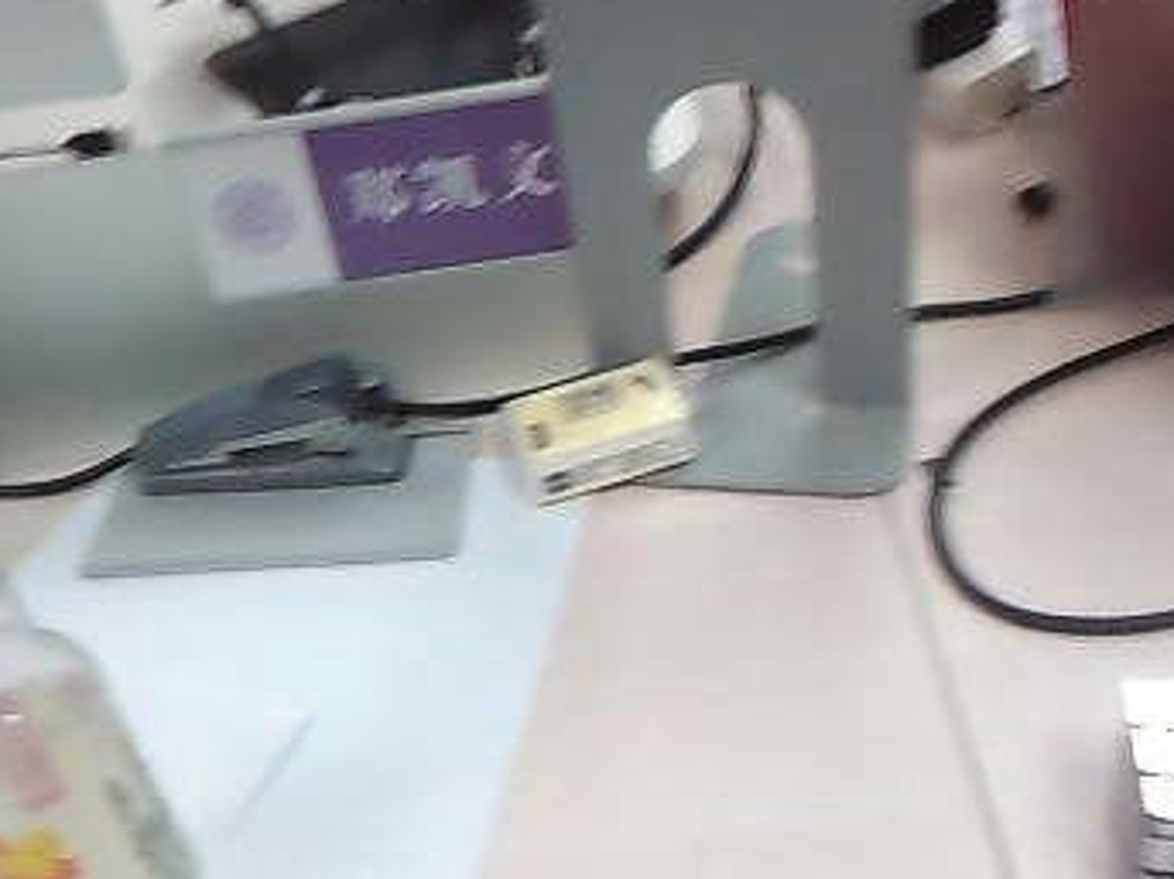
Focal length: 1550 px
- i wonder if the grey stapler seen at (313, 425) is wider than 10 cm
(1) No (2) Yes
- (1) No
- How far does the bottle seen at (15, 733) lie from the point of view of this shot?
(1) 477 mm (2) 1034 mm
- (1) 477 mm
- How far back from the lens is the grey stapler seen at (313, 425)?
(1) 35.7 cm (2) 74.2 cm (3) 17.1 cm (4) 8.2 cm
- (2) 74.2 cm
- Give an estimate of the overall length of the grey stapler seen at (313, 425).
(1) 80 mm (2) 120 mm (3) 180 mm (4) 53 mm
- (2) 120 mm
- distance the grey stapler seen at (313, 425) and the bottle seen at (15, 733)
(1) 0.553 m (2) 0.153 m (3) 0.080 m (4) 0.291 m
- (4) 0.291 m
